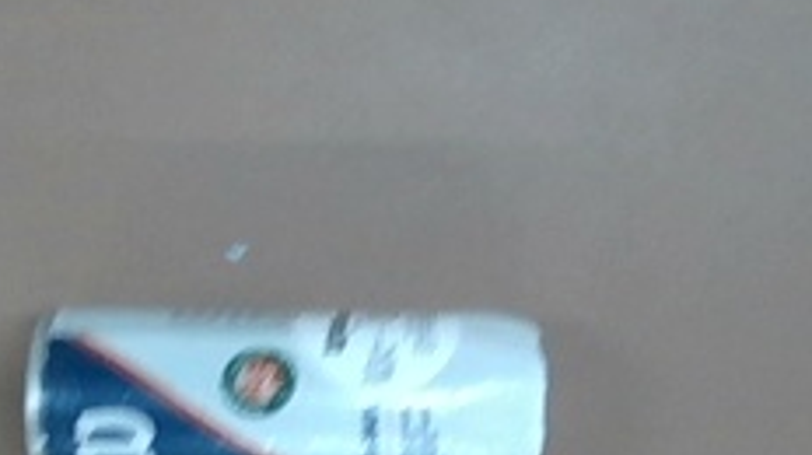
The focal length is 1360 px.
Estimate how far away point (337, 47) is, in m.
0.593
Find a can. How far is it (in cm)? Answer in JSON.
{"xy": [351, 397], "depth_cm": 54.8}
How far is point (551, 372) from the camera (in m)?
0.618
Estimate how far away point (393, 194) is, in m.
0.604
